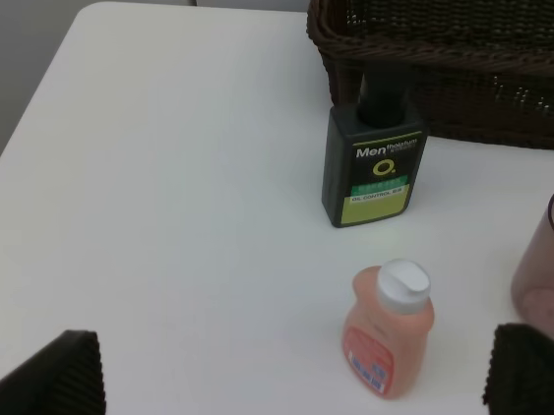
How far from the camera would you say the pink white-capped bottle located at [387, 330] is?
It's about 38.1 cm away.

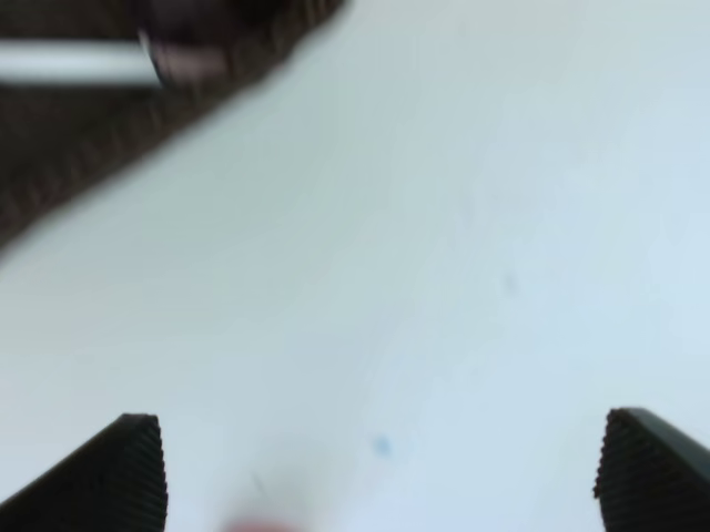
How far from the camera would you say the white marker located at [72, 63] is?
It's about 35.9 cm away.

